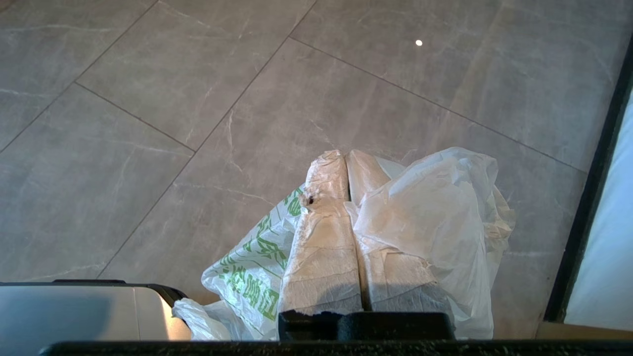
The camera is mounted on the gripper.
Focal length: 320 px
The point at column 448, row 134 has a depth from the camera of 77.2 cm.
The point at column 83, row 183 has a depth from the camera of 73.3 cm.
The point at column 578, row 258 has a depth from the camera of 65.5 cm.
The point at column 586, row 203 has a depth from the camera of 71.0 cm.
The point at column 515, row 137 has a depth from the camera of 76.8 cm.
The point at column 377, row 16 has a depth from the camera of 91.4 cm.
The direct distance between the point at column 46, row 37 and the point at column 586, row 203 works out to 145.7 cm.
